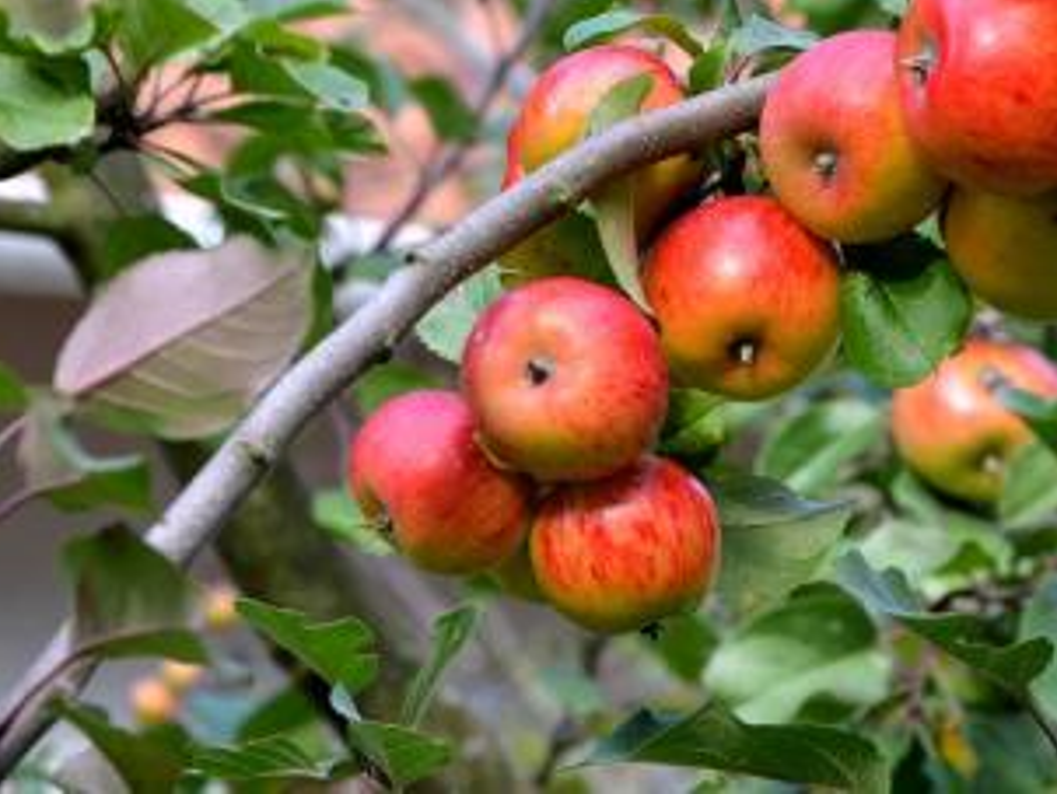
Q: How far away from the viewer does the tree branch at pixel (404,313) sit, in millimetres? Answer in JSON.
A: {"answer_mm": 1116}
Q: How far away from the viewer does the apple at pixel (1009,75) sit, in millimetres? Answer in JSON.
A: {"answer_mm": 1113}
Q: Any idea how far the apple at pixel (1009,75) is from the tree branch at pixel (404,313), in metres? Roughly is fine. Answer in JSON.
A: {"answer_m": 0.18}
